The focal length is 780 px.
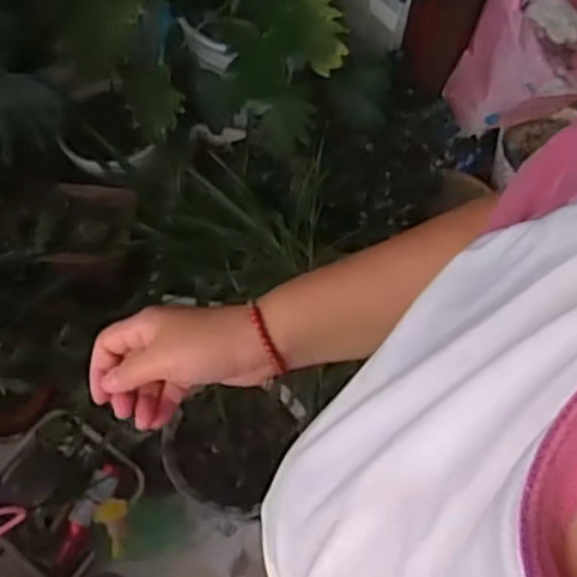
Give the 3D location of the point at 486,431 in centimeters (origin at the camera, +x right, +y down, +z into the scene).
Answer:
(6.9, 5.0, 27.4)

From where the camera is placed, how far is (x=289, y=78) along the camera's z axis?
1353mm

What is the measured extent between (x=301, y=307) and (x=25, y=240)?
108.4 cm

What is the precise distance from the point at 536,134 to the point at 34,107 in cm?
101.3

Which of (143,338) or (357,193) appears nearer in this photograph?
(143,338)

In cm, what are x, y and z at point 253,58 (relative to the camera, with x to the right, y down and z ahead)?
(-5.9, -38.4, 130.3)

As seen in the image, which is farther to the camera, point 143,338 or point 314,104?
point 314,104

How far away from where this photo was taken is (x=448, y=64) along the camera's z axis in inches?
62.73

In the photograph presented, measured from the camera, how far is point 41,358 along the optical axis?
51.73 inches

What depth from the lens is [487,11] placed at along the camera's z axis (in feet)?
4.774

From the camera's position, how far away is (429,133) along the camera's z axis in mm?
1559

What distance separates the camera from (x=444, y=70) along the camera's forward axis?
159.7cm

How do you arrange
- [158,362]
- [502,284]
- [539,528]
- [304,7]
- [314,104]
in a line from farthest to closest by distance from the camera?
[314,104], [304,7], [158,362], [502,284], [539,528]

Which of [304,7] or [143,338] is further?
[304,7]

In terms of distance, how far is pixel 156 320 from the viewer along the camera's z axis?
1.720 ft

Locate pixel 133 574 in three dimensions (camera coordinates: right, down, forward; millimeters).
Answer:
(-263, 483, 1306)

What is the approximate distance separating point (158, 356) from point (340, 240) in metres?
1.046

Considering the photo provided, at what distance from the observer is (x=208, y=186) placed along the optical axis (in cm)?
142.5

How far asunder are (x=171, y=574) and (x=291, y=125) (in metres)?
0.833

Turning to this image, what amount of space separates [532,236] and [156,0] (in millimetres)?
1186

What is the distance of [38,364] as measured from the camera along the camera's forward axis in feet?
4.304

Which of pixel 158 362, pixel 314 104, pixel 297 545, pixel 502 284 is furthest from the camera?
pixel 314 104

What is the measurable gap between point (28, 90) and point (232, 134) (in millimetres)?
497
